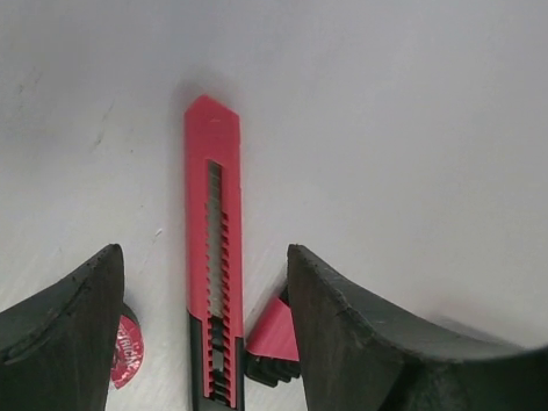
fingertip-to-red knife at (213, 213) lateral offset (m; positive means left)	-0.003
